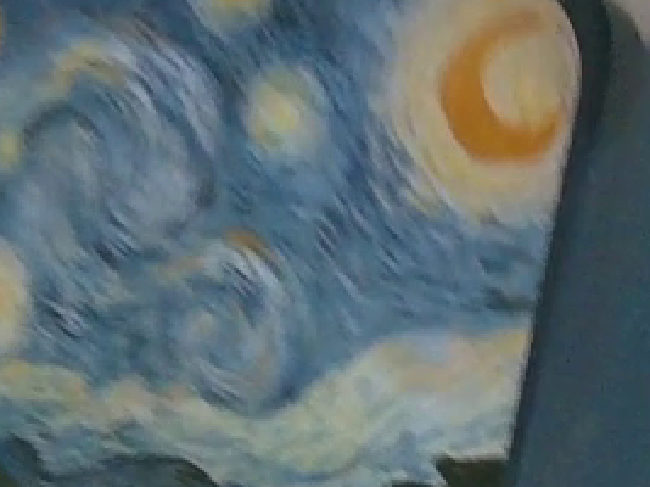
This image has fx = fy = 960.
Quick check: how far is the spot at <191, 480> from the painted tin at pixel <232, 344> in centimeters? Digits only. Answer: 2.3
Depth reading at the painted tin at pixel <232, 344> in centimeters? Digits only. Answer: 15.0
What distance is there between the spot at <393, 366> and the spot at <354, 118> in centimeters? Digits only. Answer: 3.6
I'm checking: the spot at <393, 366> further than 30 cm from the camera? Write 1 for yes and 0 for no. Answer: 0
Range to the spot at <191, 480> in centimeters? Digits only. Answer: 15.4
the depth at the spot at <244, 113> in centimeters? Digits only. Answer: 15.2
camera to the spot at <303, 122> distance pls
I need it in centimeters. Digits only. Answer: 14.5
